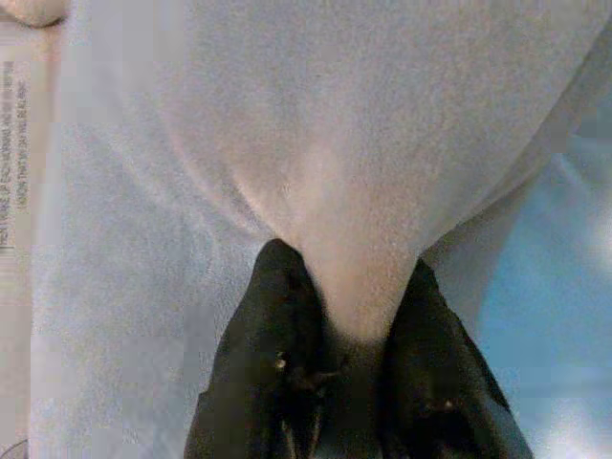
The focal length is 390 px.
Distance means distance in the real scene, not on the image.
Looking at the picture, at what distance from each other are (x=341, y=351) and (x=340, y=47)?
50 millimetres

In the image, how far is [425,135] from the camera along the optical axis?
0.197 feet

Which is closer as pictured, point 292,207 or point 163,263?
point 292,207

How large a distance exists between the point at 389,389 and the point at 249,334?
24mm

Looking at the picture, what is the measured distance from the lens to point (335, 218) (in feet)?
0.22

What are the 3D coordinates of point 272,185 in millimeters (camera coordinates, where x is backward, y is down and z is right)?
(-79, -9, -6)

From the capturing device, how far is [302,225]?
0.07 metres

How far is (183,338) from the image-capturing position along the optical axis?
0.344 ft

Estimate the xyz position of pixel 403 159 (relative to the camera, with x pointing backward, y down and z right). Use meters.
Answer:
(-0.060, -0.011, 0.015)

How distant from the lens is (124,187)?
0.349 ft

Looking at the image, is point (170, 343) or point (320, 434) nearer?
point (320, 434)

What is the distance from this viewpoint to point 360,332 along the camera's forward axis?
0.07m

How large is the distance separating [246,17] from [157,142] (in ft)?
0.13

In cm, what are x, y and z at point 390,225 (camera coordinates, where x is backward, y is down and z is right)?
(-6.3, 0.0, 1.4)

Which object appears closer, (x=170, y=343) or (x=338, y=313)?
(x=338, y=313)

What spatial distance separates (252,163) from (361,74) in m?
0.03

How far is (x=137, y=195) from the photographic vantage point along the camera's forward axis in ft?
0.35

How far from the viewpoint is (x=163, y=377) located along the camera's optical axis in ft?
0.34

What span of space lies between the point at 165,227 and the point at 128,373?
0.134 feet

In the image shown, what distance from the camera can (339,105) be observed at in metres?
0.07

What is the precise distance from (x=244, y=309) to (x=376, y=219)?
1.07 inches
